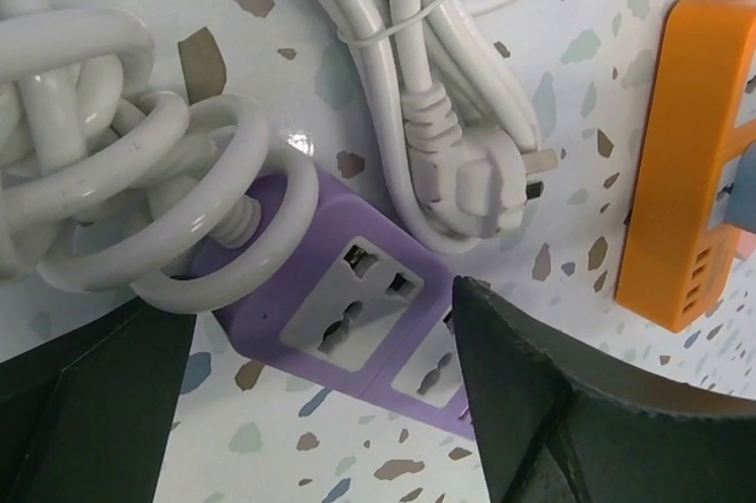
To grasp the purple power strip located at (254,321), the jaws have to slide left.
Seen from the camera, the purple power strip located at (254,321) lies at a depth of 12.4 centimetres.
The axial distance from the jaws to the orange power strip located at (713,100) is 8.6 centimetres.
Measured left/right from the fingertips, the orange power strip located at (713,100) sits 15.3 centimetres right.
